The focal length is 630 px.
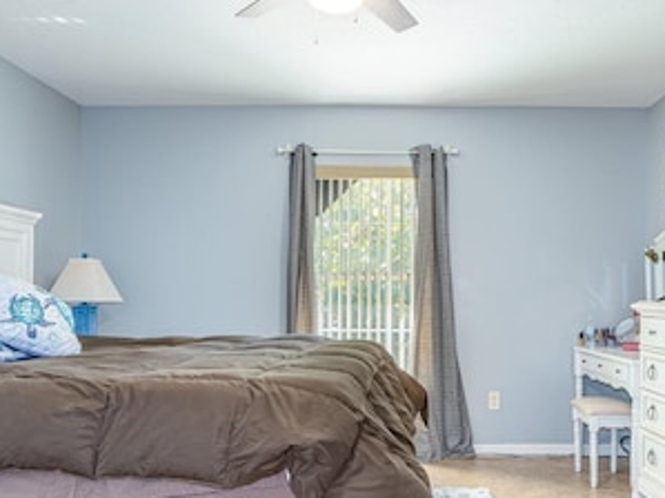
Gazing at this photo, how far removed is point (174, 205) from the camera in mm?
4593

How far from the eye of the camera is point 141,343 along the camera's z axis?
3088 millimetres

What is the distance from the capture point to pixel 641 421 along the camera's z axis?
2.94 m

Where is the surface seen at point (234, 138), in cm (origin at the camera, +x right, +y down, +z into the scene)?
(-66, -75, 458)

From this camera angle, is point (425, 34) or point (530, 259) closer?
point (425, 34)

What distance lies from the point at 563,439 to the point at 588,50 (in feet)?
8.25

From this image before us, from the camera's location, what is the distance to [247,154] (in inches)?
180

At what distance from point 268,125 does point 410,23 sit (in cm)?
226

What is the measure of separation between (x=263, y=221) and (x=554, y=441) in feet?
8.33

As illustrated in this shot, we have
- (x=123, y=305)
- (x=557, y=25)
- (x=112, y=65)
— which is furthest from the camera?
(x=123, y=305)

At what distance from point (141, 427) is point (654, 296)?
3.48 metres

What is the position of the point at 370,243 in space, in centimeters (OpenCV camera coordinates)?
(29, -2, 454)

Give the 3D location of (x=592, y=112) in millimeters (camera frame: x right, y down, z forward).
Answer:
(1839, -947, 4383)

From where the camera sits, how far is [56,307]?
275 cm

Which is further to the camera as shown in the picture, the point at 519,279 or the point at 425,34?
the point at 519,279

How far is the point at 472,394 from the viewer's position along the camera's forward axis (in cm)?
428

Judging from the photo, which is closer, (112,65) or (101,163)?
(112,65)

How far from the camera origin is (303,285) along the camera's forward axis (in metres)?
4.37

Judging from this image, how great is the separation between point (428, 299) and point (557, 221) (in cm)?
106

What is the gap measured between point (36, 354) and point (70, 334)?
18 centimetres

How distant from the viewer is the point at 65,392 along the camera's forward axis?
1583 millimetres

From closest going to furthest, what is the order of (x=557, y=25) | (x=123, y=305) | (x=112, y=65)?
(x=557, y=25) → (x=112, y=65) → (x=123, y=305)

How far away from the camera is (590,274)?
168 inches
